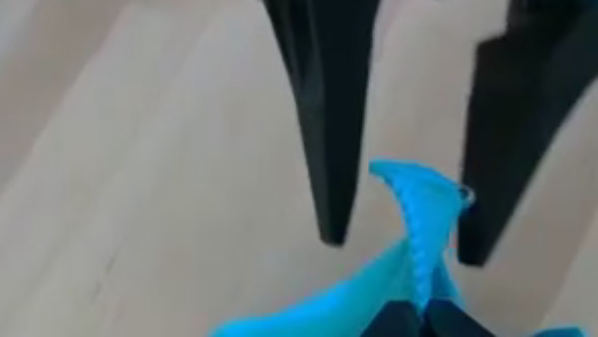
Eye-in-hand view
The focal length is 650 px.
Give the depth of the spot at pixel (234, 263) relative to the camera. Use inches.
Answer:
~13.3 in
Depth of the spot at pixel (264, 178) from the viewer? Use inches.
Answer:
~13.7 in
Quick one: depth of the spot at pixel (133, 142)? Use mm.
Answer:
~365 mm
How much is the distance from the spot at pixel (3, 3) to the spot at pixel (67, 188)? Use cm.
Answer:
~12.2 cm
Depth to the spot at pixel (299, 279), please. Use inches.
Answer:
~13.0 in
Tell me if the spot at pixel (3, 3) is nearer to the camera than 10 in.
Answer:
No
